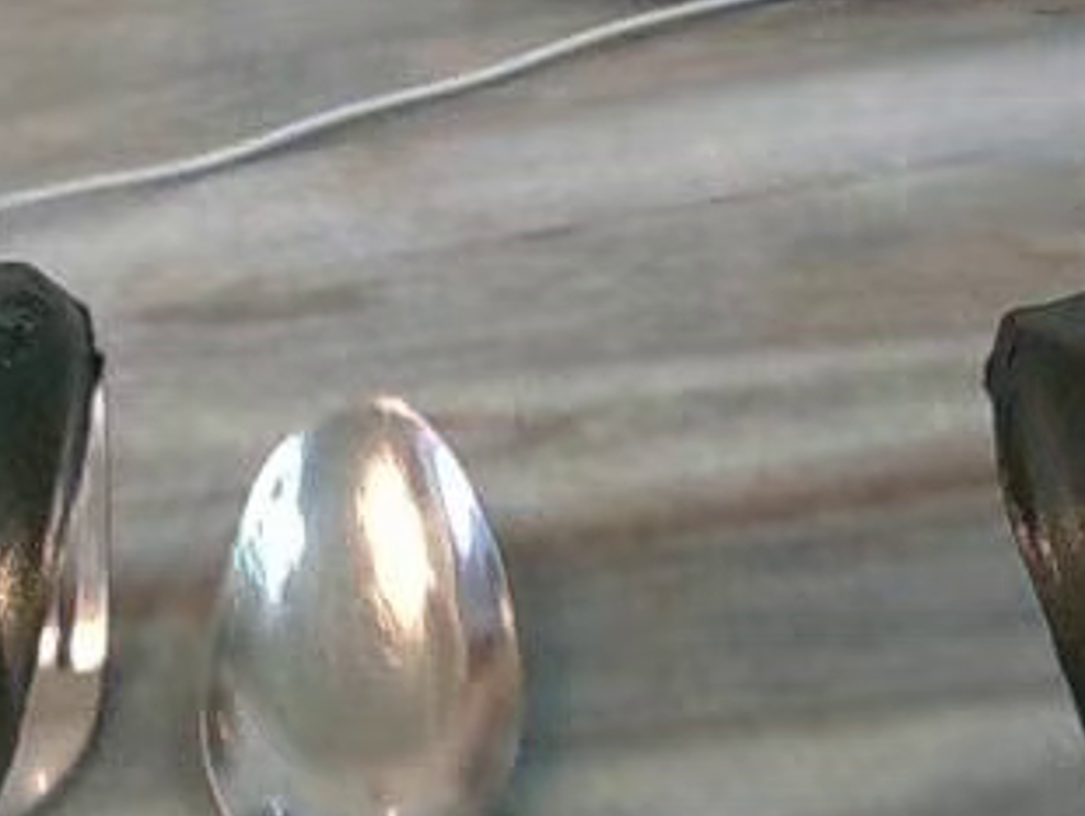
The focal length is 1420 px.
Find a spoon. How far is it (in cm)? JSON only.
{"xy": [362, 712], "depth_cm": 16.6}
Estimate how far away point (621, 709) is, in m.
0.180
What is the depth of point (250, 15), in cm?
38.9
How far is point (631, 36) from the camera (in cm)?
35.2
